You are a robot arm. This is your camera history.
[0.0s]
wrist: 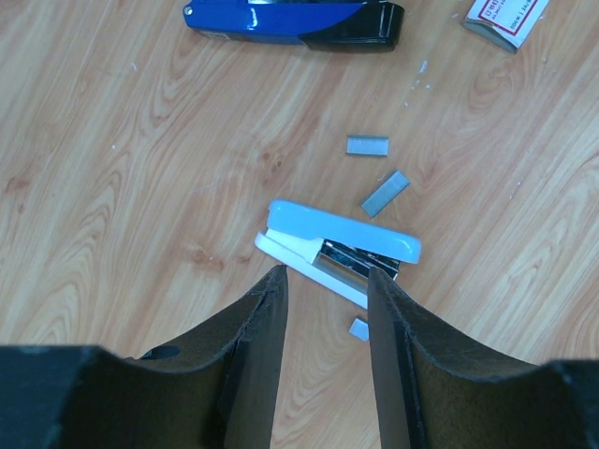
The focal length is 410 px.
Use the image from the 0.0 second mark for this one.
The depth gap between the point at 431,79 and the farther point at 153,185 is six centimetres.
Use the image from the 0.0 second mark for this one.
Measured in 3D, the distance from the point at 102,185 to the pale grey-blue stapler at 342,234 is twenty centimetres.
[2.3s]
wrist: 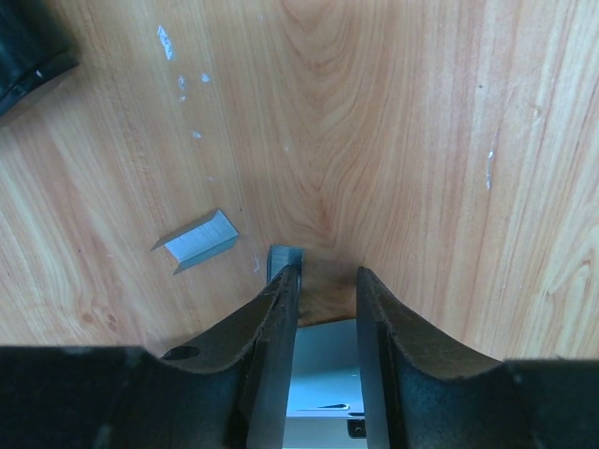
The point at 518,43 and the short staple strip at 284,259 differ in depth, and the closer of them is the point at 518,43.
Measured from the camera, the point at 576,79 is ten centimetres away.
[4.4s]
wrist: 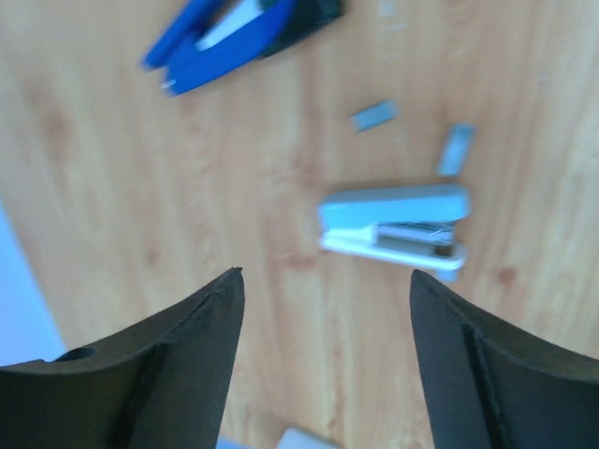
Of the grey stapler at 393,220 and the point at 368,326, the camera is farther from the point at 368,326.
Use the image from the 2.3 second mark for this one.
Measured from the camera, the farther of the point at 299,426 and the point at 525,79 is the point at 299,426.
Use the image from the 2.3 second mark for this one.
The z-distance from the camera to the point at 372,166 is thirteen centimetres.
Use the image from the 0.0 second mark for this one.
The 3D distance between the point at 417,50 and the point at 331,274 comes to sixteen centimetres.
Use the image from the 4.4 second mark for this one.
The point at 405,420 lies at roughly thirty-nine centimetres from the camera.
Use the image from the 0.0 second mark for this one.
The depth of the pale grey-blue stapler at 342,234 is twenty-six centimetres.
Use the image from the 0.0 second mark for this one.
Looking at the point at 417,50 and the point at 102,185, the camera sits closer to the point at 417,50.
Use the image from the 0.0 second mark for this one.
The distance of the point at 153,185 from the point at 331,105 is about fifteen centimetres.
